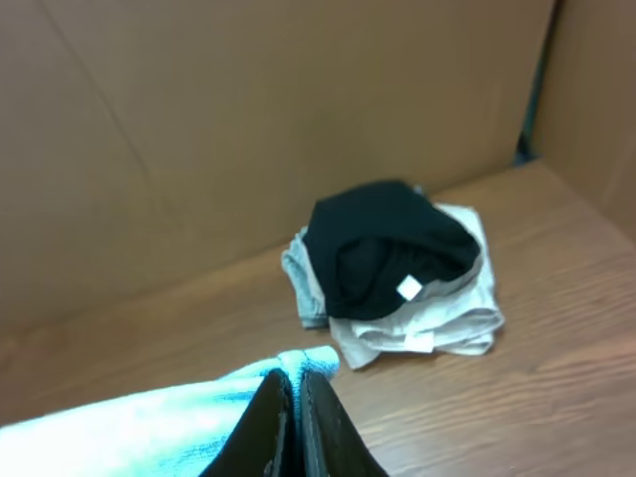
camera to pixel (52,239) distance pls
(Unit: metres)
roughly 0.677 metres
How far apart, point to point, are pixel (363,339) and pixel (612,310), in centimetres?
roughly 36.4 centimetres
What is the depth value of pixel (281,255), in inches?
roughly 33.0 inches
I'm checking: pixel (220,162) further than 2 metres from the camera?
nope
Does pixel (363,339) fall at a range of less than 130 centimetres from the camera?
yep
